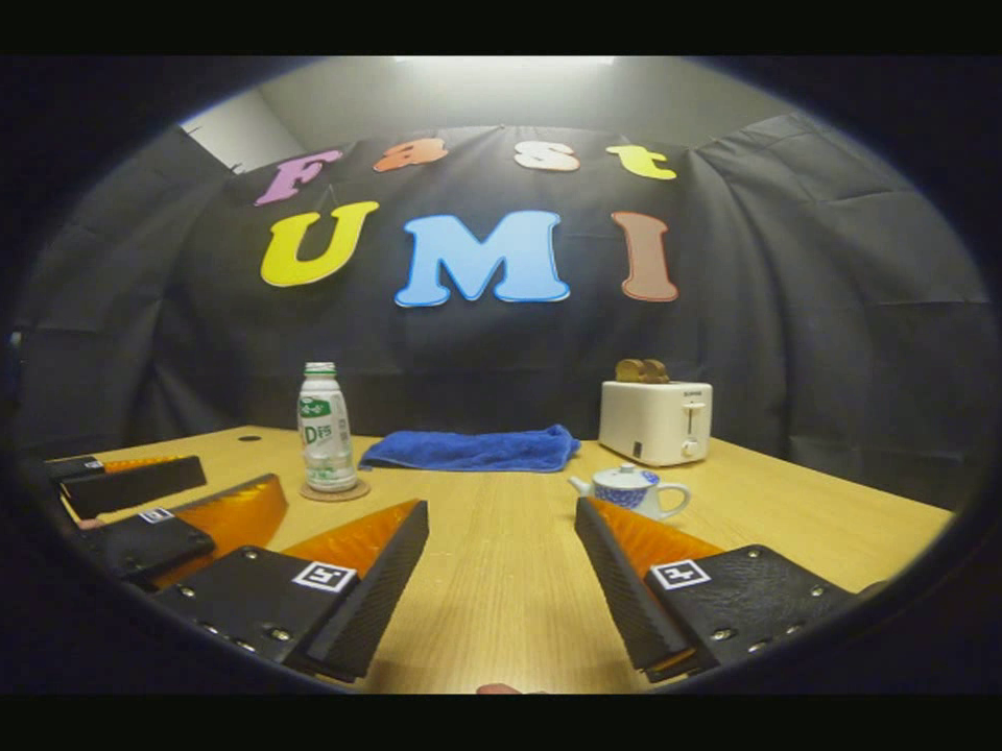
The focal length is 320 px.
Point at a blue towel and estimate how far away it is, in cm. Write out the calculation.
Position in the image: (538, 450)
Edge pixels: (368, 448), (577, 448)
Apparent size = 577 - 368 = 209 px
Physical size ≈ 35.8 cm
Distance = focal length × physical size / apparent size = 320 × 35.8 / 209 = 54.8 cm
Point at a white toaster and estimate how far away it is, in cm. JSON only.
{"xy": [653, 413], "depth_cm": 45.5}
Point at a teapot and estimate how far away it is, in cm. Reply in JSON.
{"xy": [626, 486], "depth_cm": 24.4}
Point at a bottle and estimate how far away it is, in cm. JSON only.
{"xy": [325, 420], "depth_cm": 32.2}
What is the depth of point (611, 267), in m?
0.61
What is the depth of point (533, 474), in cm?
47.2
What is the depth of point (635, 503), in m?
0.24
